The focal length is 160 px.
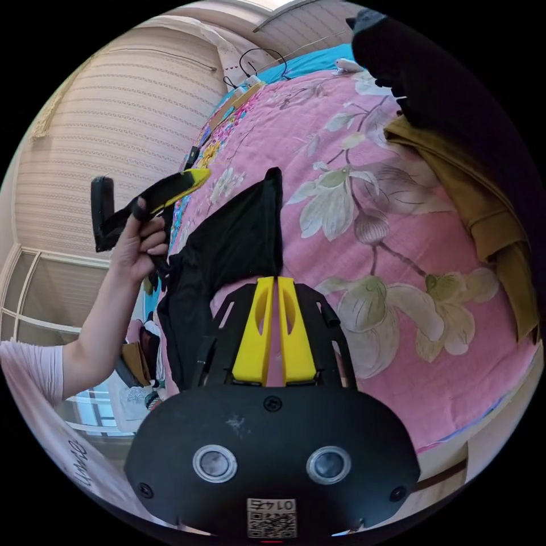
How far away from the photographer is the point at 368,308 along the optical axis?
0.118 meters

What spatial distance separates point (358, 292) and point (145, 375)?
0.991m

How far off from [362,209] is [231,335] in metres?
0.147

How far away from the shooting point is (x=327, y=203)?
0.489 ft

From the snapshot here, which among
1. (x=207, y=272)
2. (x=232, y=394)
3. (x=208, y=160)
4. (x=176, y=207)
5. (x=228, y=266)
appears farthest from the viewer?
(x=176, y=207)

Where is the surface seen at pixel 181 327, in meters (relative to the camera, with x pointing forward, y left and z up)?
(0.466, 0.311, -0.160)

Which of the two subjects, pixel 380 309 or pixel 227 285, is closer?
pixel 380 309

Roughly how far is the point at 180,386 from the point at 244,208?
624 mm

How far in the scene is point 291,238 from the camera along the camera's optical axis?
0.591 ft

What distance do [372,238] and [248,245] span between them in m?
0.162

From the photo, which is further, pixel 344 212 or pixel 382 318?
pixel 344 212

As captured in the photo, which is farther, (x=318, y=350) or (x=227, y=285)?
(x=227, y=285)

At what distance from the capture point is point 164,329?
54.5 cm

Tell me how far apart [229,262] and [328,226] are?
161 mm

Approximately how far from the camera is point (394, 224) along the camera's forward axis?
0.350 feet

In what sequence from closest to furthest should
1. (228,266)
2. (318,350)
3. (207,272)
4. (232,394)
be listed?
(232,394), (318,350), (228,266), (207,272)

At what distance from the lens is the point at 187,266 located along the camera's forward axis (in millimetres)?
449

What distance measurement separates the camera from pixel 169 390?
619mm

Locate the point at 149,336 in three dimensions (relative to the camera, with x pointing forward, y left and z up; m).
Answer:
(0.701, 0.702, -0.323)

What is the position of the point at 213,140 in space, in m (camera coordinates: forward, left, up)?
(0.542, 0.282, 0.646)

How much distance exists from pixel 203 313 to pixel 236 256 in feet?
0.550

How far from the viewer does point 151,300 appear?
3.820 ft

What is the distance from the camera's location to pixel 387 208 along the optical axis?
111 millimetres
